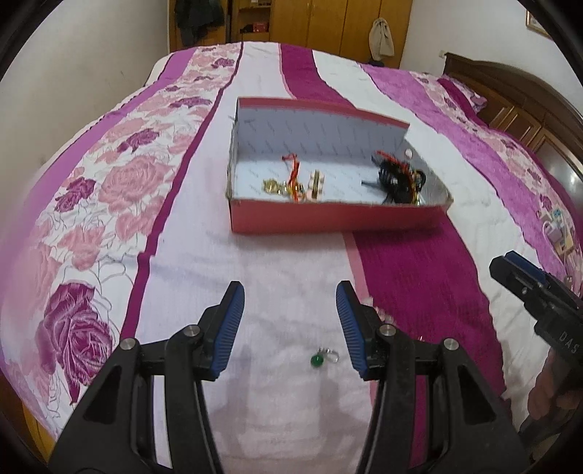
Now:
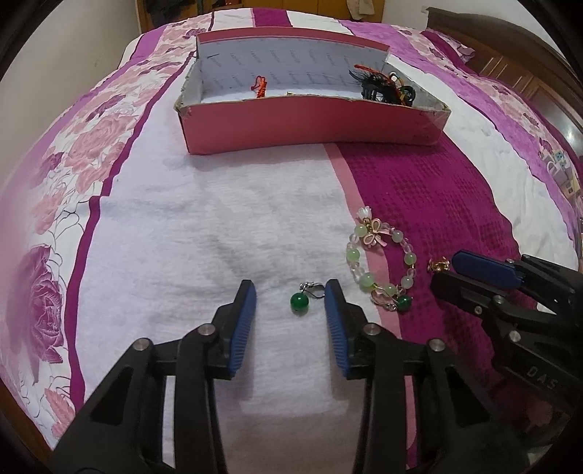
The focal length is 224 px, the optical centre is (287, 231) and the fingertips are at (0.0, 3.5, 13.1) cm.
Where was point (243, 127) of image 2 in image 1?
[281, 220]
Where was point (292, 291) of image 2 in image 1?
[312, 354]
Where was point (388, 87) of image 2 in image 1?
[402, 174]
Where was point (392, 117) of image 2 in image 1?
[400, 215]
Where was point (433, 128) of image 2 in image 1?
[435, 217]
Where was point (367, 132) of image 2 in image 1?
[379, 225]
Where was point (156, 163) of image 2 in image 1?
[199, 232]
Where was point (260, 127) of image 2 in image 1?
[294, 221]
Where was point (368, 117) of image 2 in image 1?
[381, 216]
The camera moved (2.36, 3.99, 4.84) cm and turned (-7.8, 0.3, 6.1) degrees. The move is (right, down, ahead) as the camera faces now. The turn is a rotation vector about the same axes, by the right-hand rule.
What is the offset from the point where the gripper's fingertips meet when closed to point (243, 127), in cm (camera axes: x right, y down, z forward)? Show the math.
In image 1: (281, 220)
Lens distortion: too large to triangulate
Depth ≈ 15.2 cm
Right of the camera ≈ -3.3 cm
Down from the camera ≈ -7.8 cm
From the fingertips = (right, down, depth) − fingertips = (-3.3, -7.8, 15.2) − (0.0, 3.5, 13.1) = (-3.3, -11.3, 2.1) cm
Would the fingertips close on that exact spot? no
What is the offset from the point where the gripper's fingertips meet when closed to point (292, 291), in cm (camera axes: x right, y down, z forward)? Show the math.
In image 1: (312, 354)
Lens distortion: too large to triangulate
Depth ≈ 11.6 cm
Right of the camera = (x − centre x) × depth ÷ focal length = (292 − 287) × 11.6 ÷ 224 = 0.3 cm
Down from the camera = (y − centre y) × depth ÷ focal length = (291 − 231) × 11.6 ÷ 224 = 3.1 cm
From the fingertips = (right, down, depth) − fingertips = (0.3, 3.1, 11.6) − (0.0, 3.5, 13.1) = (0.3, -0.4, -1.5) cm
Would the fingertips close on that exact spot? yes
